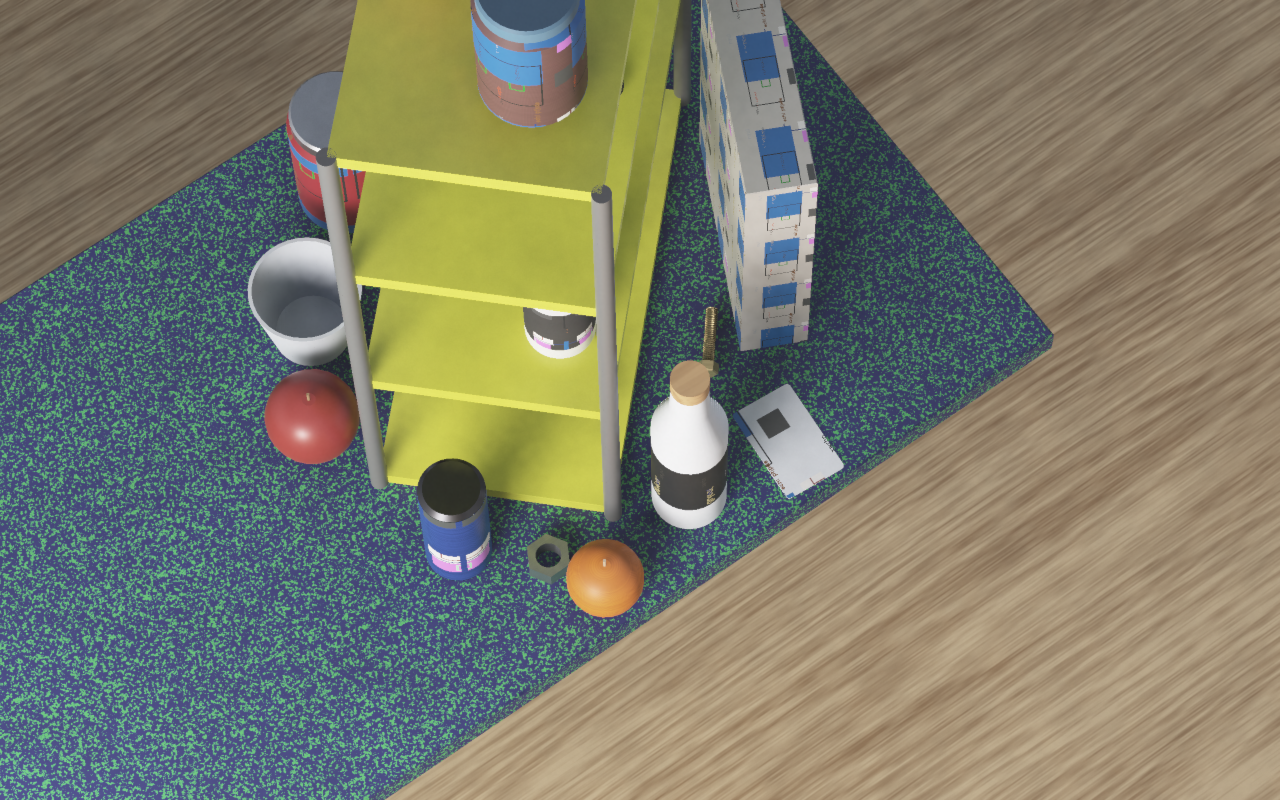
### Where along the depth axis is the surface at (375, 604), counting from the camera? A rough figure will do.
3.5 m

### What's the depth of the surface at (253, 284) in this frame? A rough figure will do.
3.5 m

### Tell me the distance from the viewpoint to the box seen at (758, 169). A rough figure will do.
3.3 m

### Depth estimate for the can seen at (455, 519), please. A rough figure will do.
3.3 m

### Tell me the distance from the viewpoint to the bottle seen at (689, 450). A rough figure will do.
3.3 m

